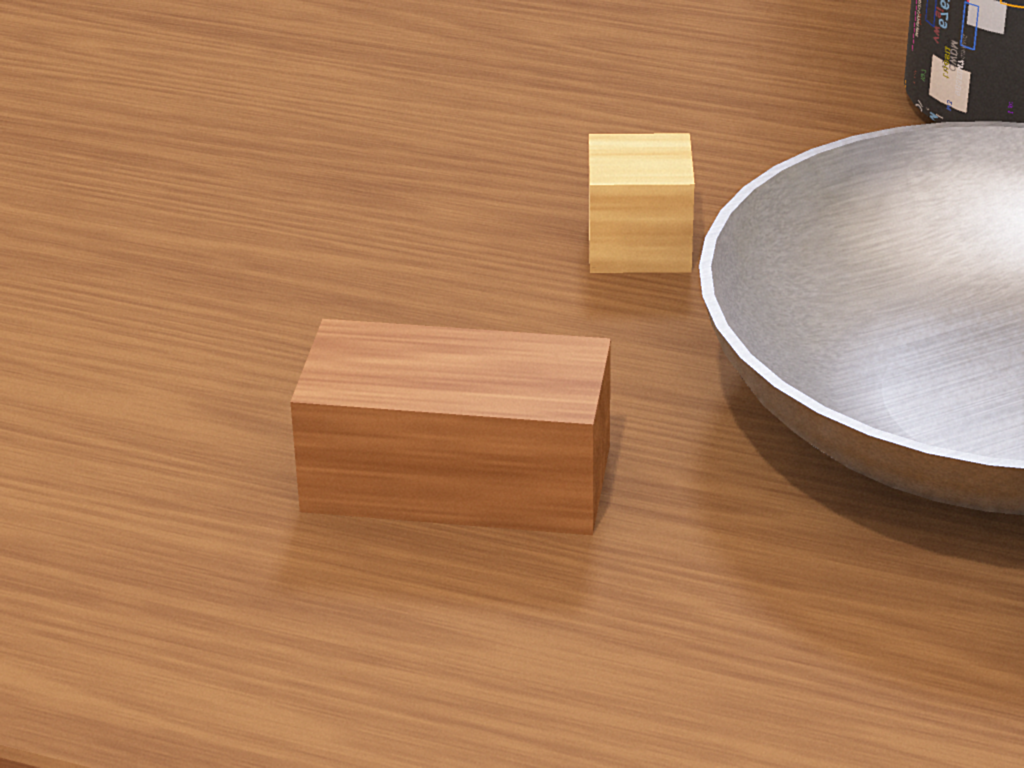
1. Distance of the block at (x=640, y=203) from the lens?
I'd say 70.2 cm.
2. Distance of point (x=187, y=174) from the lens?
I'd say 76.9 cm.
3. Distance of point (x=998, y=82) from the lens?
I'd say 75.3 cm.
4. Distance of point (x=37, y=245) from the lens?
I'd say 73.4 cm.
